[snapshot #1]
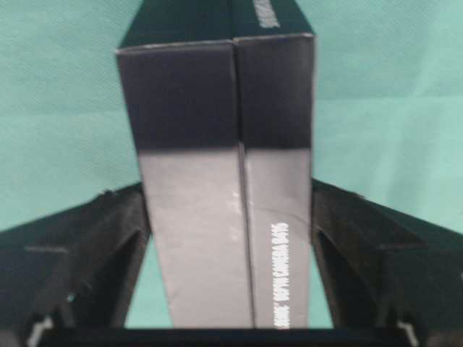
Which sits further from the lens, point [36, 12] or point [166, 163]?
Point [36, 12] is farther.
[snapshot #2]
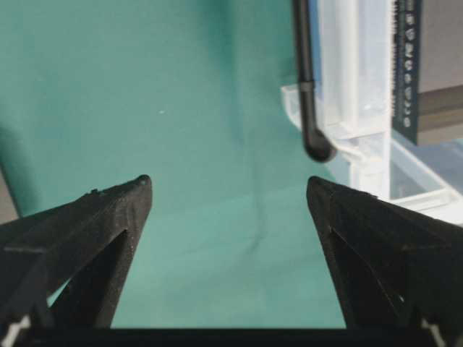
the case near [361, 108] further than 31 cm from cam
No.
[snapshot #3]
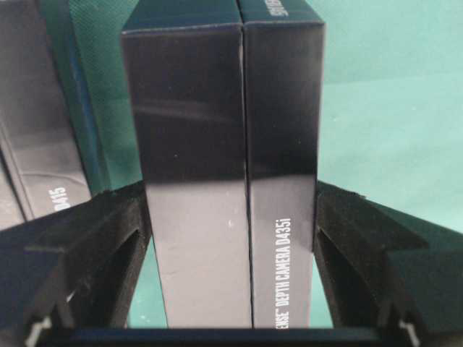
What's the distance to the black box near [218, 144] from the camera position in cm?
Around 12.9 cm.
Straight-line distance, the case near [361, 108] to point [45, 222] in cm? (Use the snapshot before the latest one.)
Straight line: 13.9 cm.
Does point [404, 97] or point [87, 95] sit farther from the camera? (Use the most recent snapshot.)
I think point [404, 97].
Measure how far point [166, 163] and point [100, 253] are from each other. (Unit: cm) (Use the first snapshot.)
About 2.8 cm, straight-line.
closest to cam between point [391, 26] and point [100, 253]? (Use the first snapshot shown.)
Looks like point [100, 253].
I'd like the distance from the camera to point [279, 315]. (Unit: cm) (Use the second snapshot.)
About 45.1 cm from the camera.
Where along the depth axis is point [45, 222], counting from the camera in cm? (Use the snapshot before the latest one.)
Maybe 11.3 cm.
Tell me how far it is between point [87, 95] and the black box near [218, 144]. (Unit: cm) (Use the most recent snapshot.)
It comes to 10.6 cm.
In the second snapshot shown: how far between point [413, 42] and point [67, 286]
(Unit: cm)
It comes to 21.4 cm.
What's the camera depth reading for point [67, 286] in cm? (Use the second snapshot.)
Looks like 13.1 cm.
